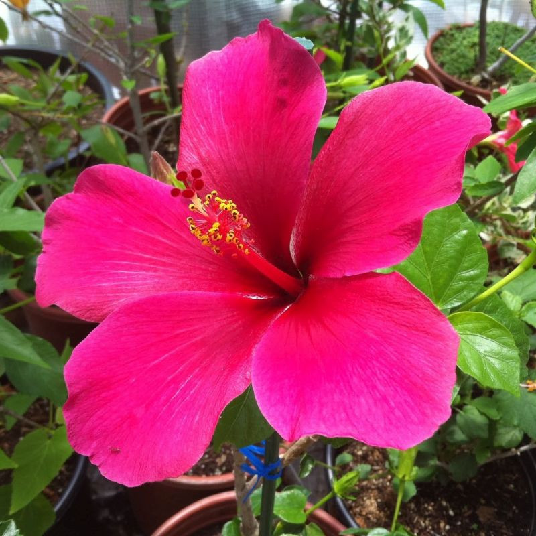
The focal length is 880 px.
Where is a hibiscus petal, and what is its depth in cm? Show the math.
Position in the image: (254, 129)
Endpoints: (258, 25), (273, 262)
Apparent size = √((273 - 258)² + (262 - 25)²) = 237 px
Actual size ≈ 7.3 cm
Depth = focal length × actual size / apparent size = 880 × 7.3 / 237 = 27.1 cm
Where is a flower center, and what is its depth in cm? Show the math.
Position in the image: (226, 229)
Endpoints: (176, 177), (297, 295)
Apparent size = √((297 - 176)² + (295 - 177)²) = 169 px
Actual size ≈ 5.3 cm
Depth = focal length × actual size / apparent size = 880 × 5.3 / 169 = 27.6 cm
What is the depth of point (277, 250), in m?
0.294
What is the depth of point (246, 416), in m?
0.278
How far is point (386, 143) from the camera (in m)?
0.248
